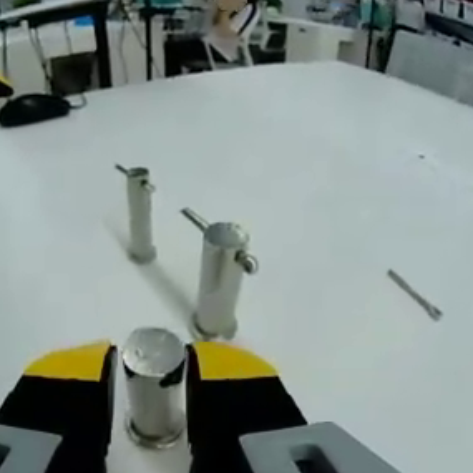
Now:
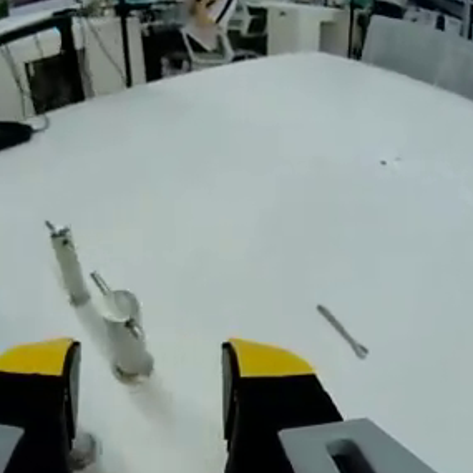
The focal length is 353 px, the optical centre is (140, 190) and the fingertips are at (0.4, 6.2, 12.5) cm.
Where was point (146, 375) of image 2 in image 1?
[228, 338]
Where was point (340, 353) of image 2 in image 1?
[411, 317]
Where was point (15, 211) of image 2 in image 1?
[51, 181]
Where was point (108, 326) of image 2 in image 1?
[208, 262]
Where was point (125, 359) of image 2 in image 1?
[208, 317]
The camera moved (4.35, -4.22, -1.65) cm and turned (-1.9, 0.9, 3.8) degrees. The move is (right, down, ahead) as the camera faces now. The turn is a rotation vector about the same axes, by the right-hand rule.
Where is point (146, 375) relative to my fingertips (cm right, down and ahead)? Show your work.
Match in image 1: (228, 338)
Lens distortion: too large to triangulate
Depth ≈ 19.0 cm
Right of the camera ≈ 0.4 cm
Down from the camera ≈ 11.1 cm
From the fingertips = (right, down, depth) − fingertips = (0.4, 11.1, 19.0) − (0.4, 6.2, 12.5) = (0.0, 4.9, 6.5) cm
Between the fingers? no
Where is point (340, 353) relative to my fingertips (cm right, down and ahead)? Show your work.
Match in image 1: (411, 317)
Lens distortion: too large to triangulate
Depth ≈ 18.1 cm
Right of the camera ≈ 12.7 cm
Down from the camera ≈ 10.4 cm
From the fingertips = (right, down, depth) − fingertips = (12.7, 10.4, 18.1) − (0.4, 6.2, 12.5) = (12.3, 4.2, 5.6) cm
Between the fingers? no
